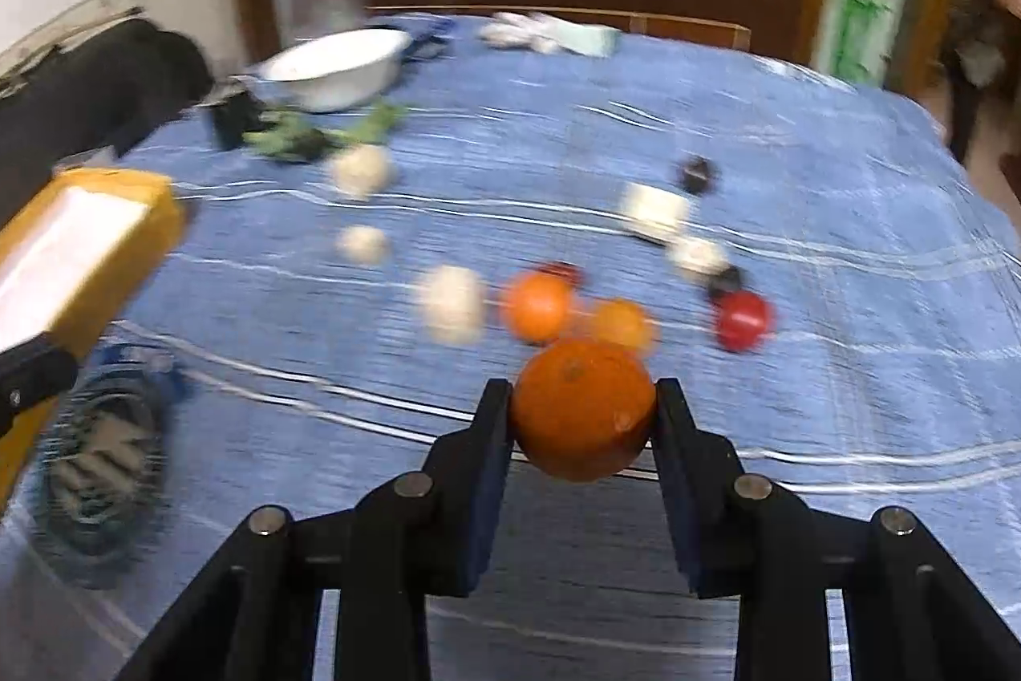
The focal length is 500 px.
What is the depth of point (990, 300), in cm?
22.5
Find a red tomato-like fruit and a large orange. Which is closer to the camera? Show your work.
Red tomato-like fruit: pixel (743, 314), depth ~ 20.7 cm
Large orange: pixel (582, 408), depth ~ 9.7 cm
Depths: 9.7 < 20.7
Closer: large orange
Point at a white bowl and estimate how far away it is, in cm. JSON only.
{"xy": [337, 72], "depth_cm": 35.6}
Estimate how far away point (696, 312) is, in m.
0.235
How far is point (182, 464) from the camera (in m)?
0.154
